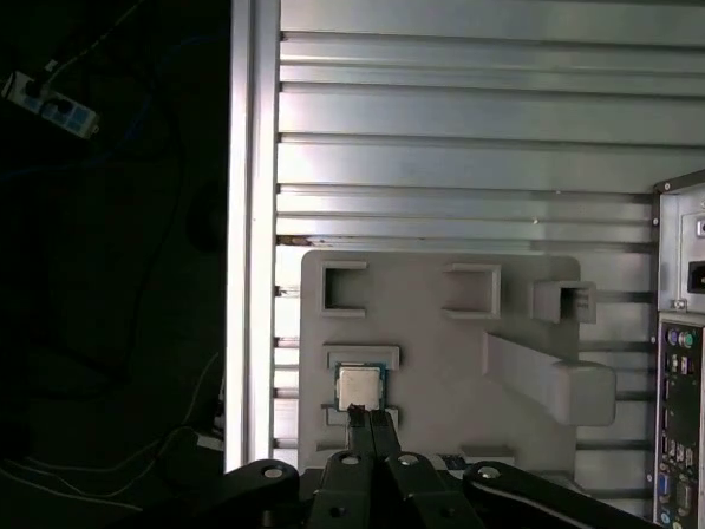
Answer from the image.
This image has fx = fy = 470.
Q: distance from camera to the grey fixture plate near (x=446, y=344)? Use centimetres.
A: 36.1 centimetres
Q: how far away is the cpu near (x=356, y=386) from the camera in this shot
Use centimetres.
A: 34.5 centimetres
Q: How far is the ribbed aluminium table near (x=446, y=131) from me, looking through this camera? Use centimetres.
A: 37.3 centimetres
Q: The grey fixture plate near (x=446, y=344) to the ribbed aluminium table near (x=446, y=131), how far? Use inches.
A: 6.6 inches
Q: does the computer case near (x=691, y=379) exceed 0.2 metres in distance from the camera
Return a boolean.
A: true
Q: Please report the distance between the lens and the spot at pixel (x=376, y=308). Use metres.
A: 0.361 metres
